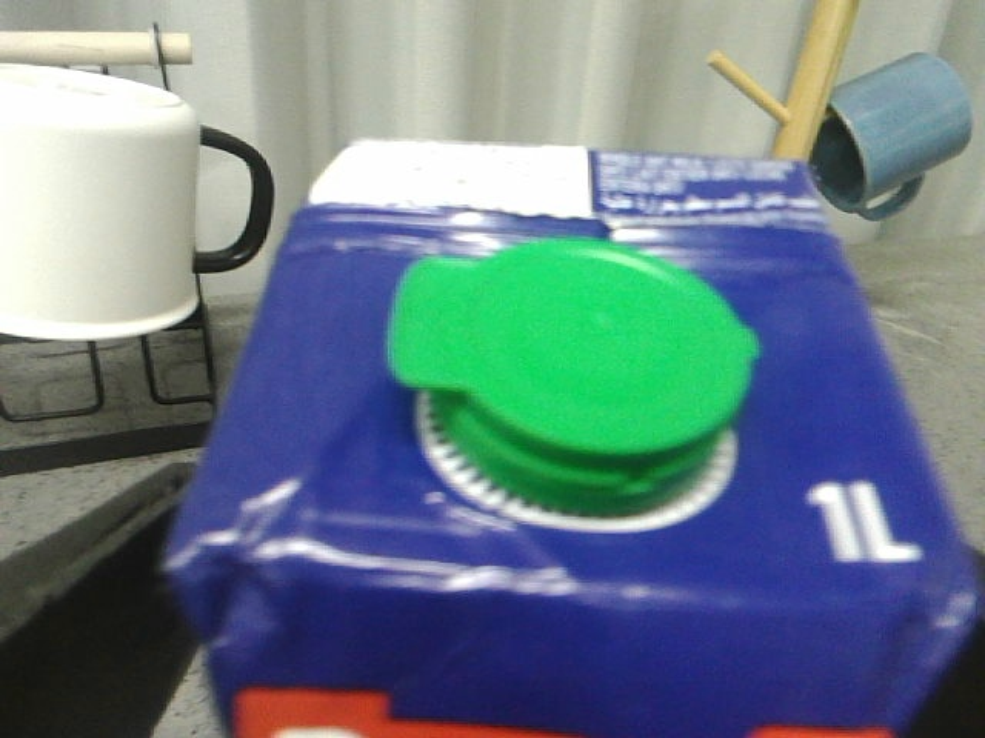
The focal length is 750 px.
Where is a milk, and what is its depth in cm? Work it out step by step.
Pixel: (570, 521)
Edge pixels: (210, 438), (919, 438)
Size in pixels = 919 - 210 = 709 px
Real size ≈ 6.7 cm
Depth = focal length * real size / size in pixels = 750 * 6.7 / 709 = 7.1 cm
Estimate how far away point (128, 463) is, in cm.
34.6
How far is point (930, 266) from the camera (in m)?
0.618
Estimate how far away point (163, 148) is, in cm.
28.6
